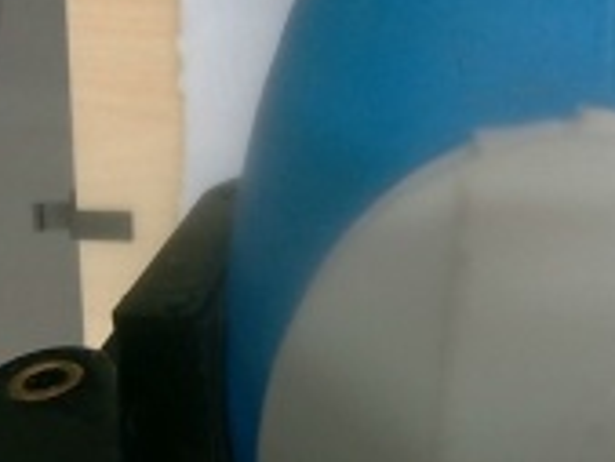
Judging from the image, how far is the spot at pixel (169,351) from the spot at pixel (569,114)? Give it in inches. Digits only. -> 1.9
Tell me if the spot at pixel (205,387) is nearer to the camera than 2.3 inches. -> no
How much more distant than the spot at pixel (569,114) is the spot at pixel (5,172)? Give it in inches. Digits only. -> 48.6
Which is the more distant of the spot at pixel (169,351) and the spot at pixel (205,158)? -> spot at pixel (205,158)
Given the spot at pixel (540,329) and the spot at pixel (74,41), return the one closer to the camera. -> spot at pixel (540,329)
